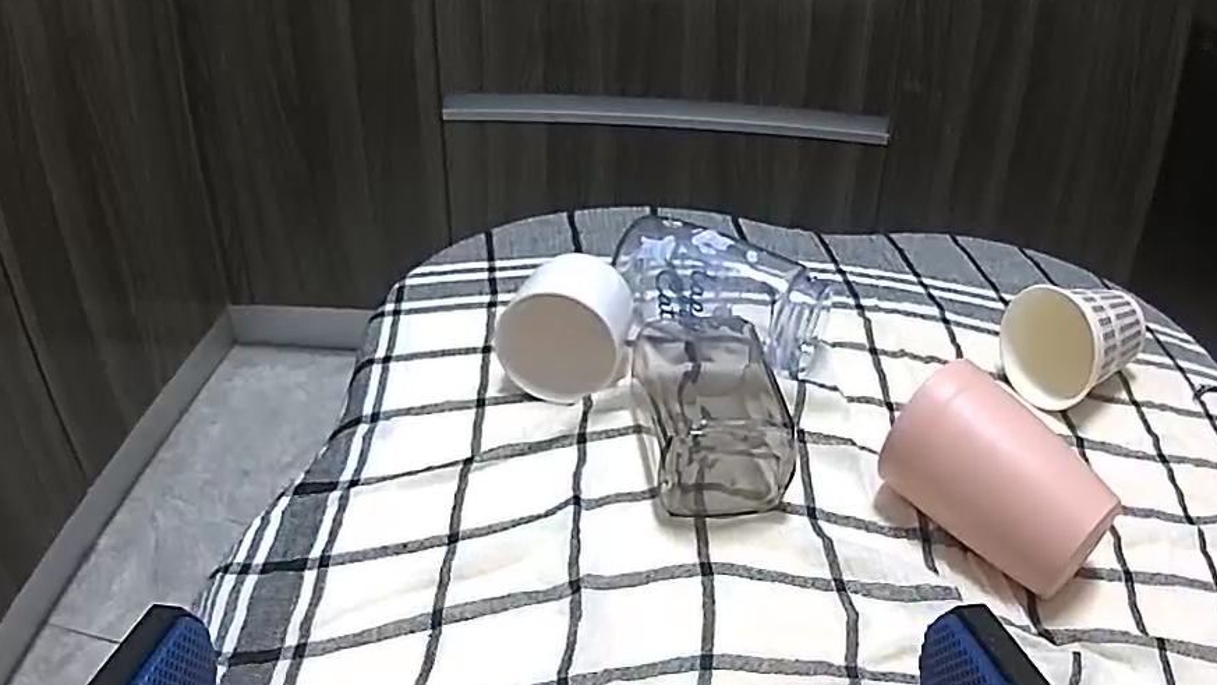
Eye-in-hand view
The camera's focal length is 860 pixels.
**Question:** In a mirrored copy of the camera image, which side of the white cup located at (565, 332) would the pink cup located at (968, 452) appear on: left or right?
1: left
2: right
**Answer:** 1

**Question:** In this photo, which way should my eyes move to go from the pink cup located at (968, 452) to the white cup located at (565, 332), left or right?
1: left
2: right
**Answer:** 1

